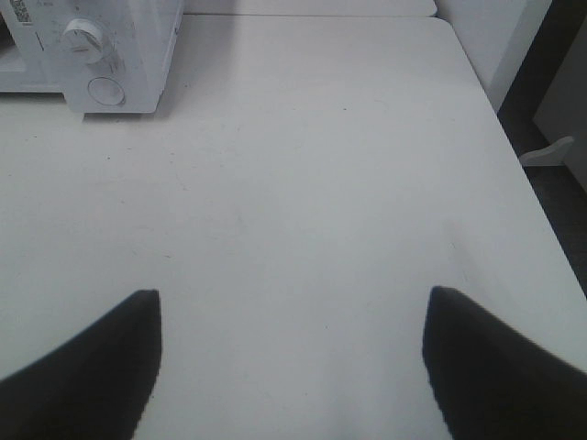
Identify the one closer to the camera: point (415,14) or point (123,128). Point (123,128)
From this vantage point, how far off is point (64,308) in inches? 14.8 inches
Let me know the depth of point (546,126). [inches] 58.2 inches
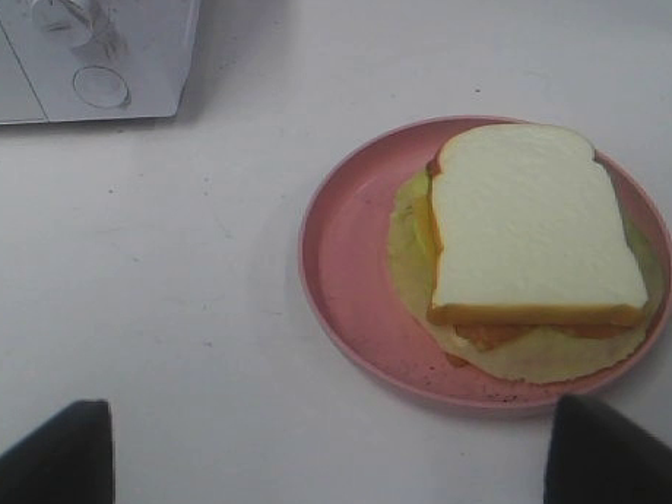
Identify the one closer to the camera: point (364,183) or point (471,501). Point (471,501)
From this vantage point, how far off is point (2,113) in inches? 20.2 inches
Let me know the depth of point (507,449). [inches] 14.5 inches
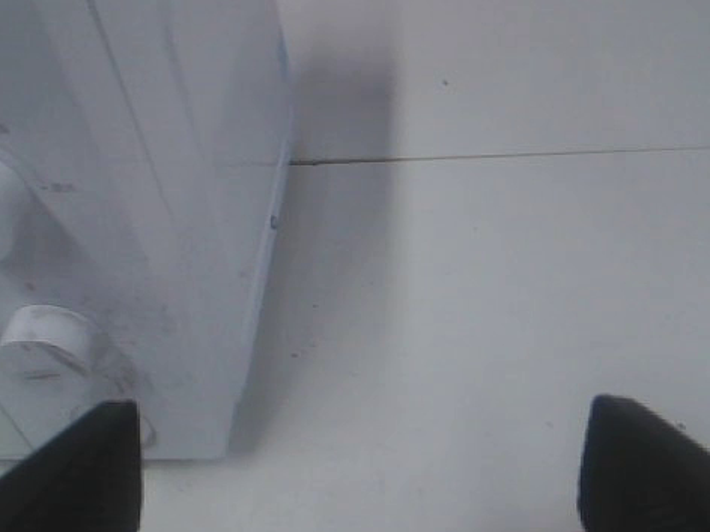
Identify the one closer to the camera: point (655,293) or point (84,403). Point (84,403)
From this vantage point, how far off is point (676,359) in inches? 15.8 inches
Let me know the depth of point (524,313). [inches] 17.1 inches
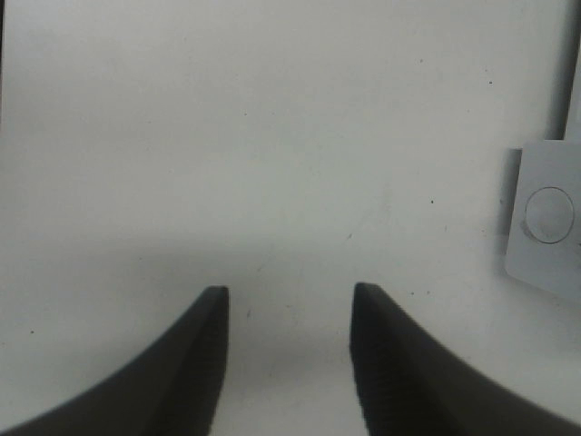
Identify the one closer to the camera: point (549,37) or point (153,260). Point (153,260)
From this vantage point, how far off is point (563,33) in inches? 13.1 inches
Let me know the depth of point (317,271). [inches] 11.7 inches
